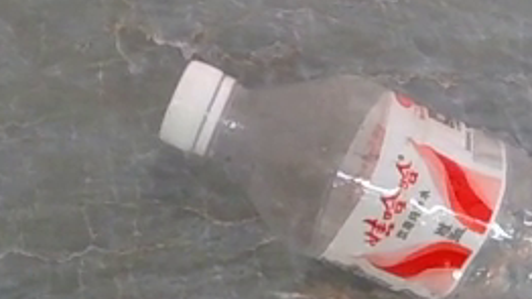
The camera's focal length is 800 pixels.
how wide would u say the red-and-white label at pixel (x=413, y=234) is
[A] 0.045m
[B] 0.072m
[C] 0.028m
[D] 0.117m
[A]
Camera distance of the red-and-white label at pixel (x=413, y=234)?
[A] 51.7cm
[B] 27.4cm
[B]
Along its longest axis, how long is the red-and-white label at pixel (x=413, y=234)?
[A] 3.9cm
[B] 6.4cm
[B]
